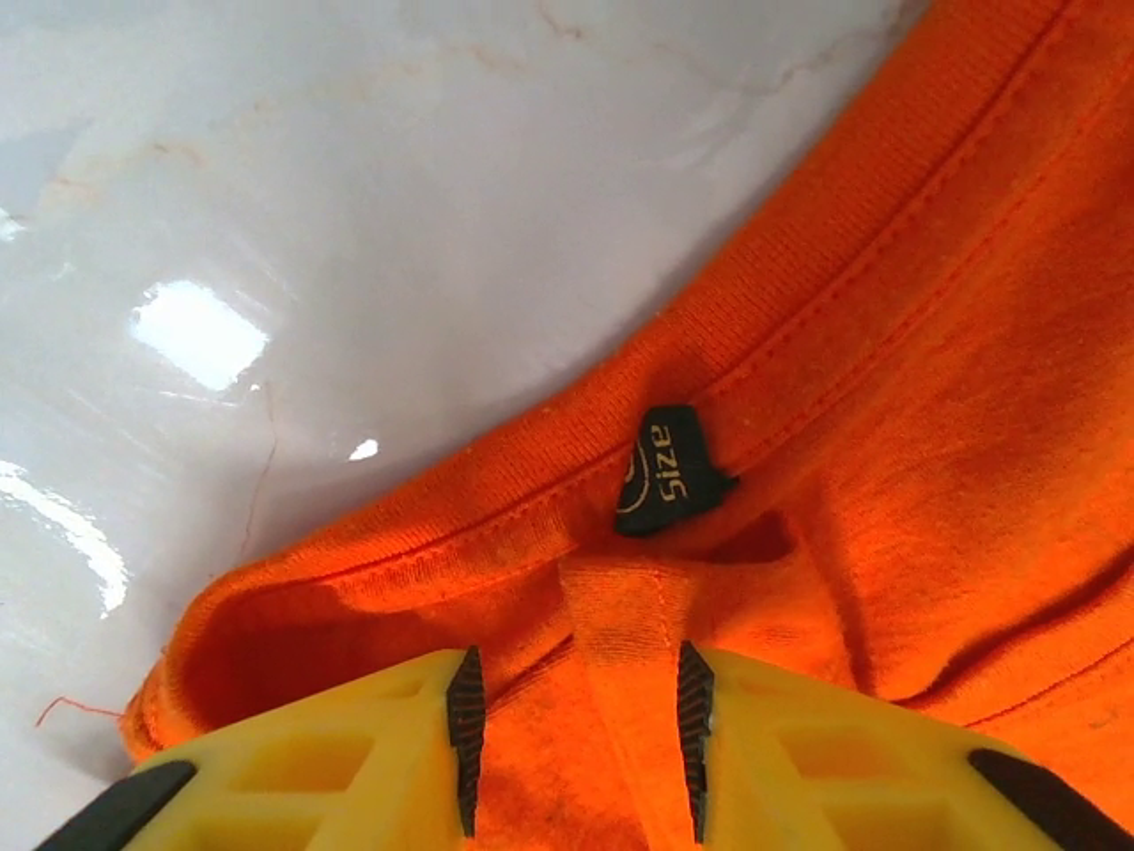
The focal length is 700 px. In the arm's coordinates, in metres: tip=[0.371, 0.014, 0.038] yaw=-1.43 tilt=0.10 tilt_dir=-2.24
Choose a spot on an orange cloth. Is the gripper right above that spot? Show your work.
Orange cloth: pixel (904, 353)
Where the gripper would land: (575, 641)
Gap right in the image: about 0.042 m
Gap up in the image: about 0.041 m
Image right, in the arm's axes = (cos(yaw), sin(yaw)) = (cos(-1.43), sin(-1.43)) = (0.140, -0.990)
Image up, in the arm's axes = (-sin(yaw), cos(yaw)) = (0.990, 0.140)
Move = gap right * image right + gap up * image up = 0.042 * (0.140, -0.990) + 0.041 * (0.990, 0.140) = (0.046, -0.036) m
Target = tip + move = (0.371, 0.014) + (0.046, -0.036) = (0.417, -0.022) m
Distance to move = sqrt(0.046^2 + (-0.036)^2) = 0.058 m
Lined up (within 0.02 m)? 0.058 >= 0.02, so no
